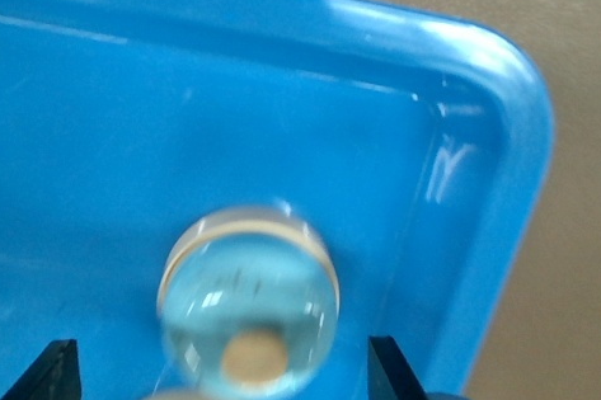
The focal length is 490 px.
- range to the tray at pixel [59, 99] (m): 0.163
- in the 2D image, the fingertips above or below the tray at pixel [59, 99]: below
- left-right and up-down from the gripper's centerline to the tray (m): left 0.055 / up 0.082
